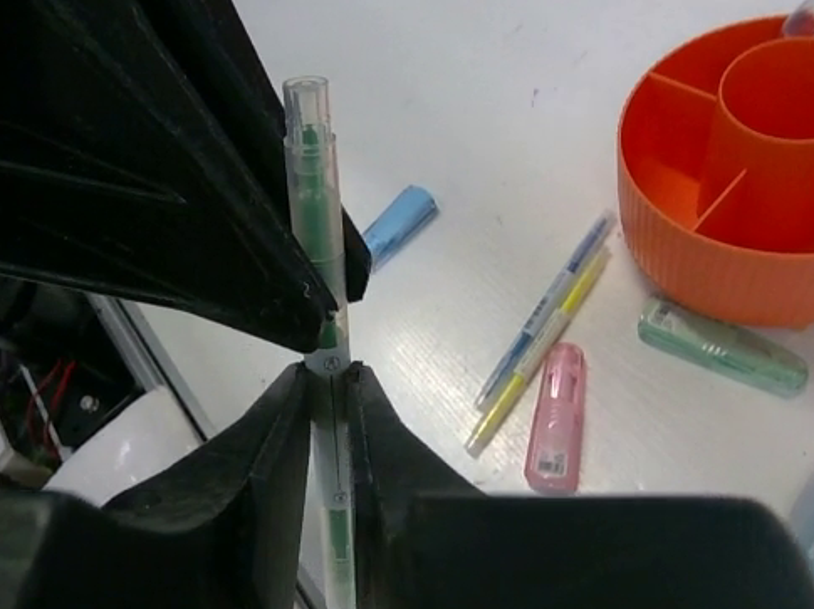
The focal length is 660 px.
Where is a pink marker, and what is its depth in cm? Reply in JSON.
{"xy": [553, 457], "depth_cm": 35.0}
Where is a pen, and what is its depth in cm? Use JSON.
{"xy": [558, 322], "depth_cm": 39.5}
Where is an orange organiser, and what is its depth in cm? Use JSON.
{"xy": [747, 133], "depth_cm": 28.5}
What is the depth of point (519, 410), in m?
0.382
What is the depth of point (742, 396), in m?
0.345
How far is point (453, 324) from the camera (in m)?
0.421
